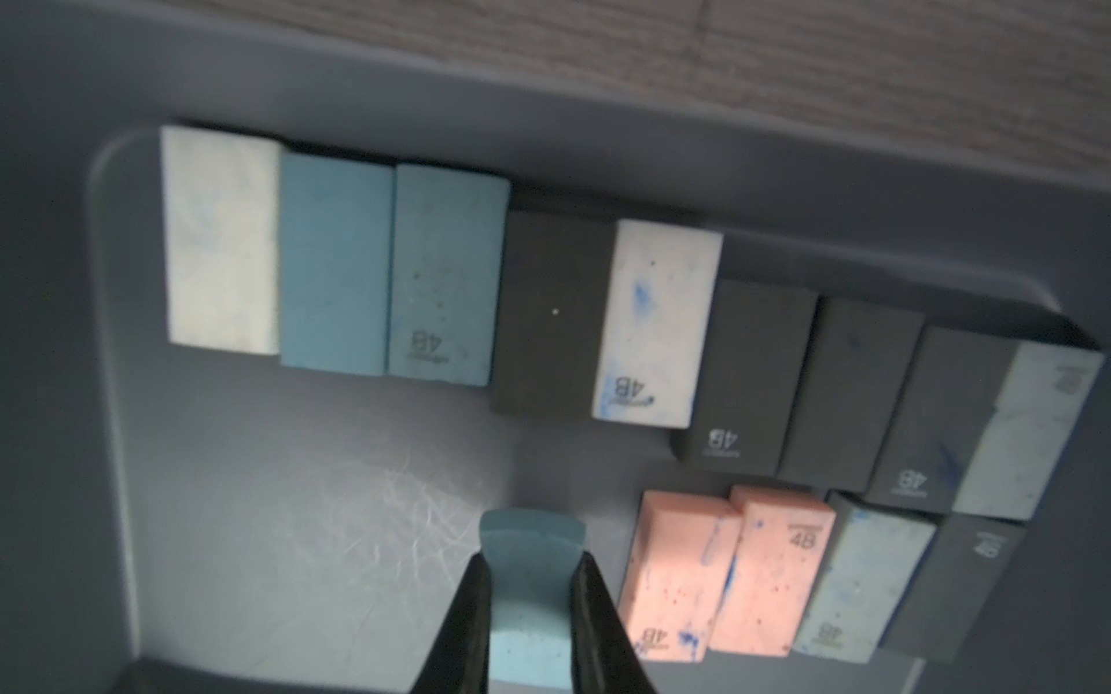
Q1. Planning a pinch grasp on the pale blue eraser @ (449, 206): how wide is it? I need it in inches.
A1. 0.9 in

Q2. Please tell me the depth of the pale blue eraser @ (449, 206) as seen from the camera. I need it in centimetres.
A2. 8.4 cm

